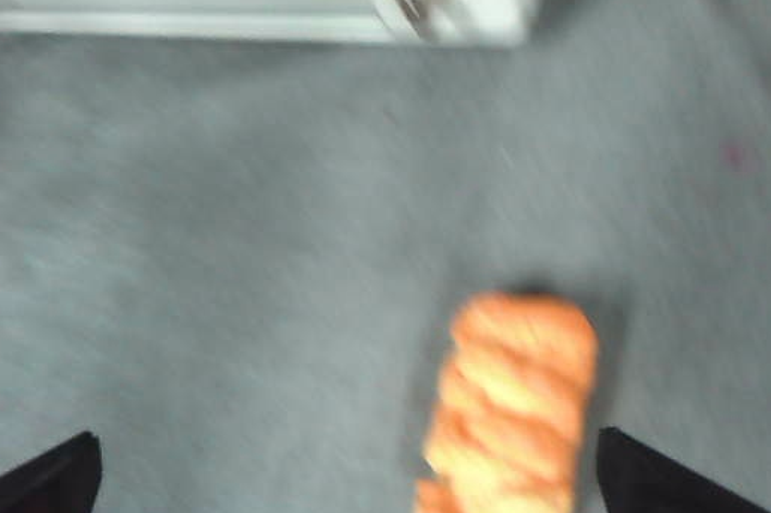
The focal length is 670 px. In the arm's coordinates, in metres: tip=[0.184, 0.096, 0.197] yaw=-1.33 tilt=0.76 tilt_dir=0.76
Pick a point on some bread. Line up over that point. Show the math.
Bread: pixel (508, 434)
Spot straight below the gripper: (513, 466)
Error right in the image ≈ -0.001 m
Error up in the image ≈ 0.012 m
Image right, in the arm's axes = (cos(yaw), sin(yaw)) = (cos(-1.33), sin(-1.33)) = (0.238, -0.971)
Image up, in the arm's axes = (-sin(yaw), cos(yaw)) = (0.971, 0.238)
Move = error right × image right + error up × image up = -0.001 × (0.238, -0.971) + 0.012 × (0.971, 0.238) = (0.011, 0.004) m
Target = tip + move = (0.184, 0.096) + (0.011, 0.004) = (0.195, 0.100) m
Distance to move = √(0.011² + 0.004²) = 0.012 m
Lined up before moving (within 0.02 m)? 0.012 < 0.02, so yes
